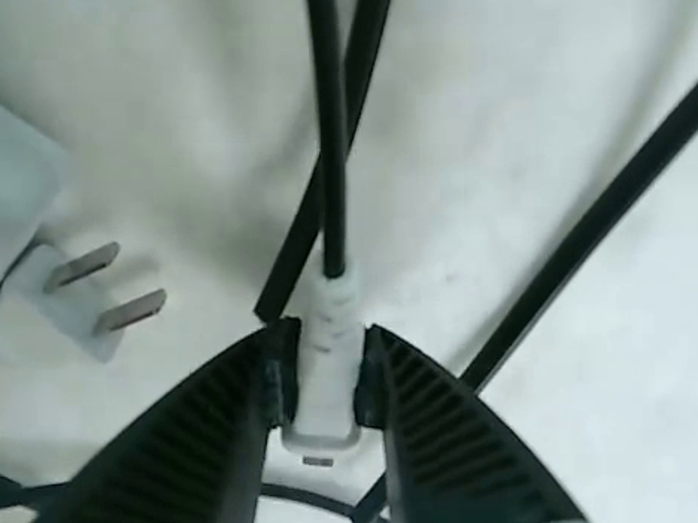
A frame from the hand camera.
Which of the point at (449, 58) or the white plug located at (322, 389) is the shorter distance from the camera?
The point at (449, 58).
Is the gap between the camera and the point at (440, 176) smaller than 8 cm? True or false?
False.
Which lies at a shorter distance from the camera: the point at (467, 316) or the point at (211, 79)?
The point at (211, 79).
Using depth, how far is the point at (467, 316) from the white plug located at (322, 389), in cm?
3.1 cm.
